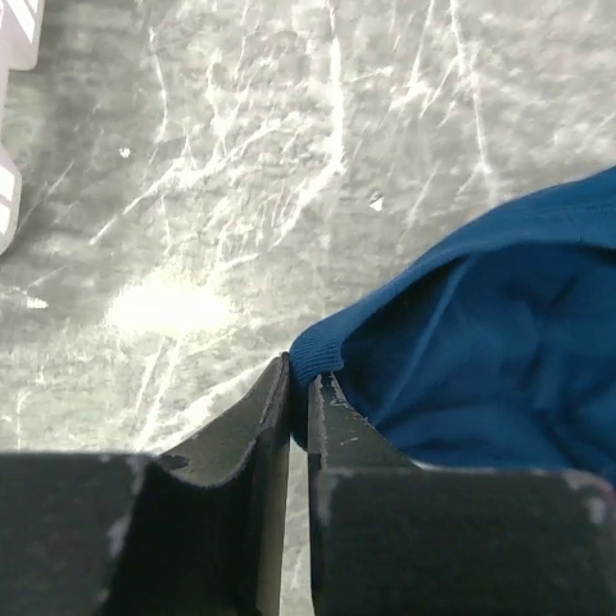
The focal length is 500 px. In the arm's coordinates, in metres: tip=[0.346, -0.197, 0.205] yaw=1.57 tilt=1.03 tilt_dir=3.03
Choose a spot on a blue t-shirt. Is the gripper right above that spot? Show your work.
Blue t-shirt: at (560, 336)
Where the gripper would land: (302, 370)
Gap right in the picture: about 0.161 m
Gap up in the picture: about 0.024 m
Picture right, in the arm's axes = (cos(yaw), sin(yaw)) = (cos(1.57), sin(1.57)) = (0.001, 1.000)
Picture up, in the arm's axes = (-sin(yaw), cos(yaw)) = (-1.000, 0.001)
Move = gap right * picture right + gap up * picture up = 0.161 * (0.001, 1.000) + 0.024 * (-1.000, 0.001) = (-0.024, 0.161) m
Target = tip + move = (0.346, -0.197) + (-0.024, 0.161) = (0.322, -0.036) m
Length of the move = sqrt((-0.024)^2 + 0.161^2) = 0.163 m
Lined up (within 0.02 m)? 0.163 >= 0.02, so no
